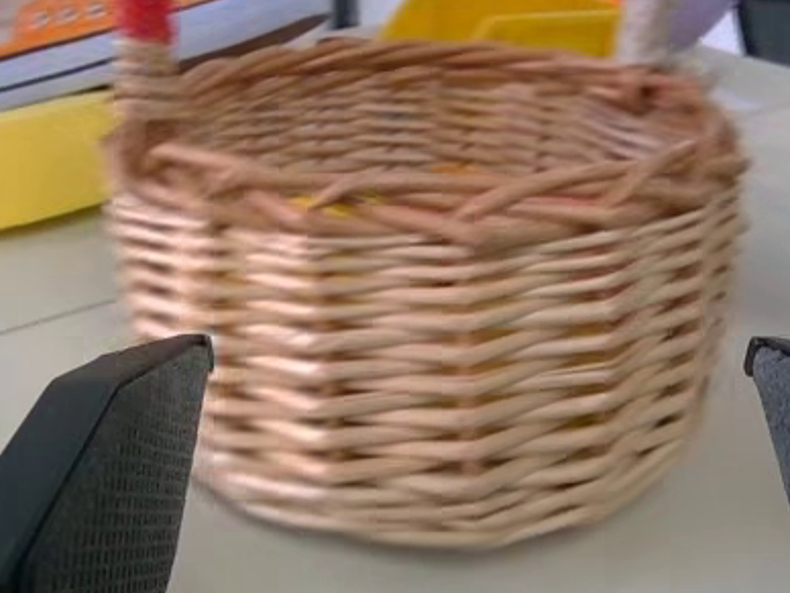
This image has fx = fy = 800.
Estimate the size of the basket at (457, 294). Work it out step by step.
Actual size ≈ 17.1 cm
Opposite edges: (125, 285), (727, 302)
Apparent size = sqrt((727 - 125)^2 + (302 - 285)^2) = 602 px
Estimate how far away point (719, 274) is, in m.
0.23
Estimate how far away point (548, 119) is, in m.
0.33
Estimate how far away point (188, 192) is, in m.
0.19
